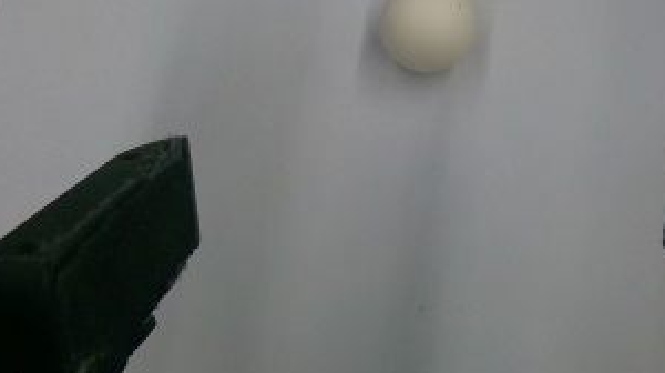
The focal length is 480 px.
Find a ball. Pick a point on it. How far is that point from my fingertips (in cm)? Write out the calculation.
Where the fingertips would meet: pixel (429, 154), depth ≈ 11.4 cm
Ball: pixel (428, 23), depth ≈ 18.8 cm
Forward = object depth − fingertip depth = 18.8 − 11.4 = 7.4 cm
Right of the fingertips ≈ 0.6 cm
Down from the fingertips ≈ -4.6 cm
Distance = √(forward² + right² + down²) = √(7.4² + 0.6² + (-4.6)²) = 8.7 cm
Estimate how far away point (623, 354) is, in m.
0.184
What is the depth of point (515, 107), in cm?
21.4
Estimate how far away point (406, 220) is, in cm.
20.7
